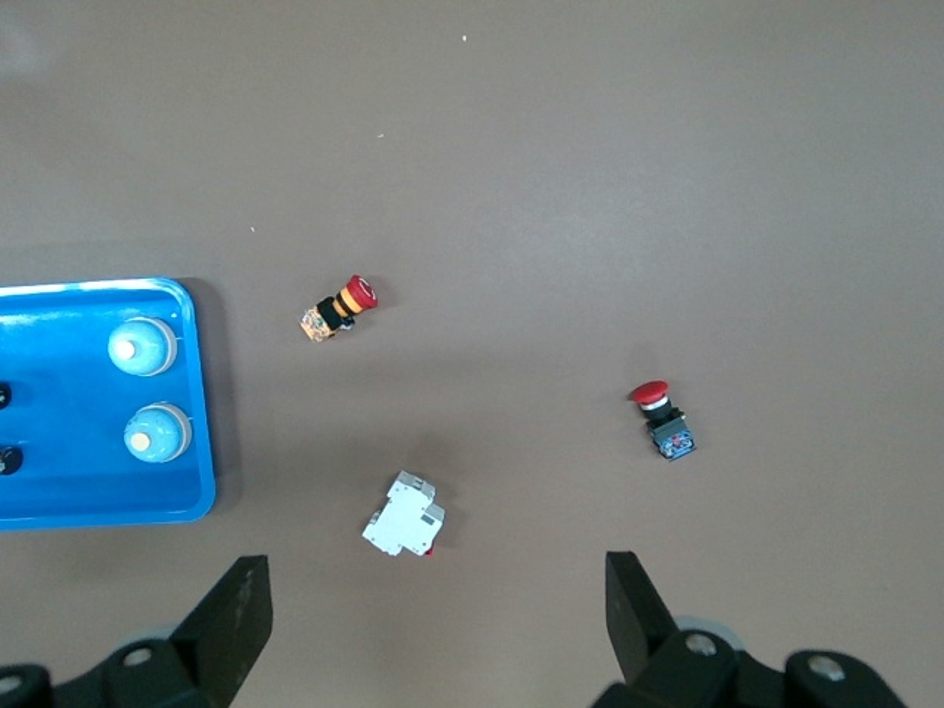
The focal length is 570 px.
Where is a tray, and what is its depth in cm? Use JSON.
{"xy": [74, 404], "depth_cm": 63.2}
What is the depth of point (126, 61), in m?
0.58
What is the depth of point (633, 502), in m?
0.62
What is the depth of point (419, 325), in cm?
60.5
